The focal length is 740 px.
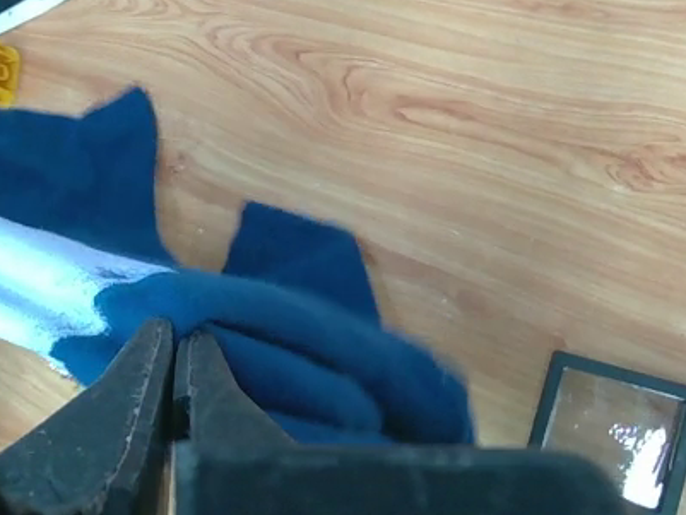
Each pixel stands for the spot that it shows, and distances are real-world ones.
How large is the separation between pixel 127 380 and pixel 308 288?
358 millimetres

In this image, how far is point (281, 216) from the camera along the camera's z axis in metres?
0.483

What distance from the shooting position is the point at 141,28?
553 millimetres

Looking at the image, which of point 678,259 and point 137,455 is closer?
point 137,455

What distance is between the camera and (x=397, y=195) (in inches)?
18.39

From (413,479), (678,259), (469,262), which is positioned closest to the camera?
(413,479)

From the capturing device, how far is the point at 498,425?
427 mm

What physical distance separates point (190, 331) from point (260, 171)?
1.202 feet

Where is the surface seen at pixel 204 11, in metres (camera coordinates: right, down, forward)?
(-0.104, -0.184, 0.537)

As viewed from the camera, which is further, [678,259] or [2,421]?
[2,421]

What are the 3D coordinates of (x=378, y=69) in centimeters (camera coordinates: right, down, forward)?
(2.1, -12.2, 48.5)

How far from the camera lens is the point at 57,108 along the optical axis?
0.568 m

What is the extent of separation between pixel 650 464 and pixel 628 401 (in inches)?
1.25

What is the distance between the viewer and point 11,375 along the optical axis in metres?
0.539

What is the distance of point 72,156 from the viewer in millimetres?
483

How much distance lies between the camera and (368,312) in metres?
0.453

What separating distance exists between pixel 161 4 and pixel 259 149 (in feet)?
0.510

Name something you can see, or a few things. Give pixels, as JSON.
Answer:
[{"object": "blue garment", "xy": [2, 209]}]
